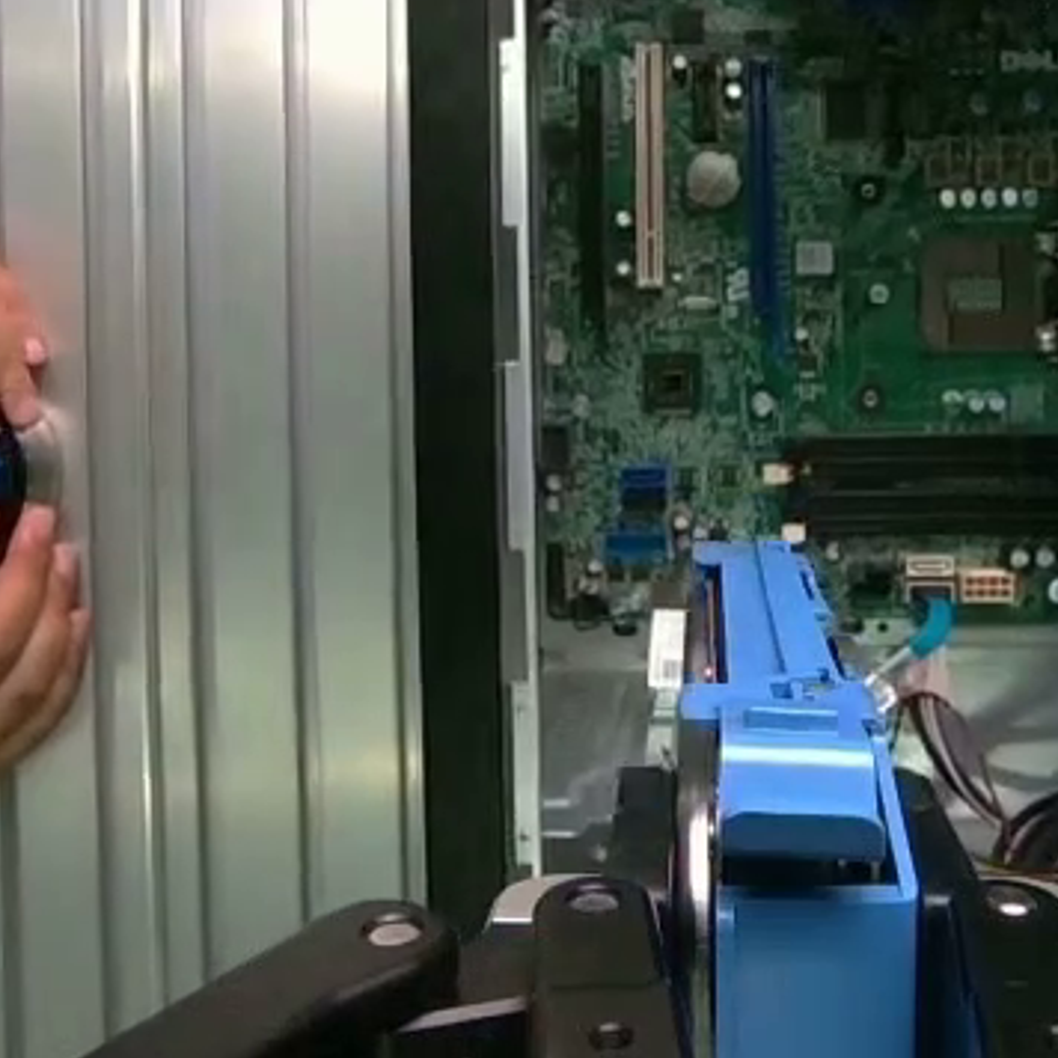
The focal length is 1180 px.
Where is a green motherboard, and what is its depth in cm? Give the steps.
Position in the image: (896, 289)
Opposite edges: (896, 17), (899, 600)
Span in the image = √((899 - 896)² + (600 - 17)²) = 583 px
True span ≈ 21.0 cm
Distance from the camera = focal length × true span / span in the image = 1180 × 21.0 / 583 = 42.5 cm
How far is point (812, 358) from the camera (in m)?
0.425
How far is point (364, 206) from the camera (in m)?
0.447
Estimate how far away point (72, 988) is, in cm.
45.4
